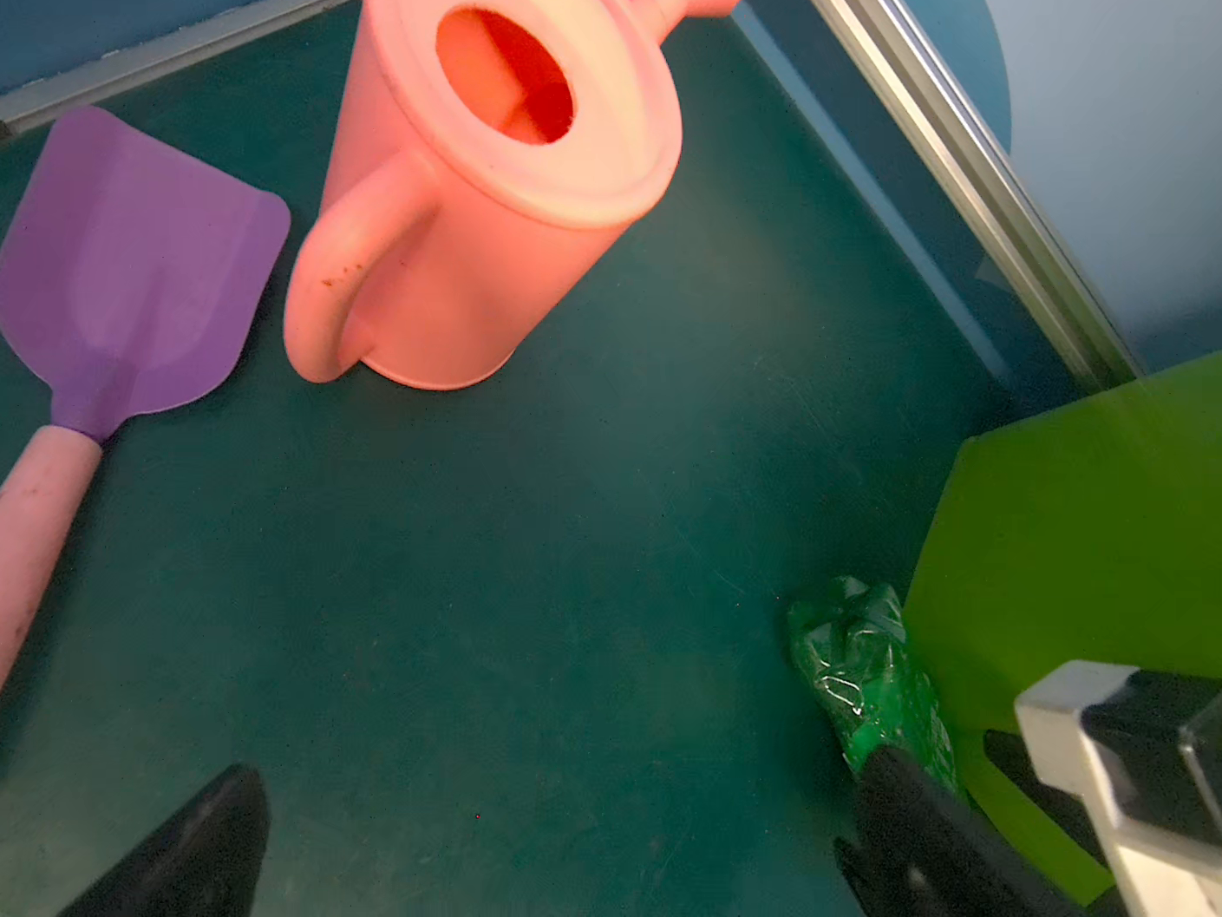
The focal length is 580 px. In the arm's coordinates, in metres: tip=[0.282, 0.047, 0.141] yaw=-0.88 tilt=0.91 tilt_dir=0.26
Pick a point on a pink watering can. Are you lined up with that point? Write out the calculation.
Pink watering can: pixel (468, 192)
Going straight down, the gripper lands at: (363, 715)
Gap right in the picture ≈ -0.011 m (measured in the arm's xy plane; from this camera angle, the point appears right of the landing spot)
Gap up in the picture ≈ 0.120 m
Picture right, in the arm's axes = (cos(yaw), sin(yaw)) = (cos(-0.88), sin(-0.88)) = (0.637, -0.771)
Picture up, in the arm's axes = (-sin(yaw), cos(yaw)) = (0.771, 0.637)
Move = gap right · picture right + gap up · picture up = -0.011 · (0.637, -0.771) + 0.120 · (0.771, 0.637) = (0.086, 0.085) m
Target = tip + move = (0.282, 0.047) + (0.086, 0.085) = (0.368, 0.132) m
Distance to move = √(0.086² + 0.085²) = 0.121 m
Lined up (within 0.02 m)? 0.121 ≥ 0.02, so no
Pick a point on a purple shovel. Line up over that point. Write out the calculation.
Purple shovel: pixel (139, 253)
Going straight down, the gripper lands at: (363, 715)
Gap right in the picture ≈ -0.090 m
Gap up in the picture ≈ 0.136 m
Picture right, in the arm's axes = (cos(yaw), sin(yaw)) = (cos(-0.88), sin(-0.88)) = (0.637, -0.771)
Picture up, in the arm's axes = (-sin(yaw), cos(yaw)) = (0.771, 0.637)
Move = gap right · picture right + gap up · picture up = -0.090 · (0.637, -0.771) + 0.136 · (0.771, 0.637) = (0.048, 0.156) m
Target = tip + move = (0.282, 0.047) + (0.048, 0.156) = (0.330, 0.203) m
Distance to move = √(0.048² + 0.156²) = 0.163 m
Lined up to begin with (within 0.02 m)? 0.163 ≥ 0.02, so no
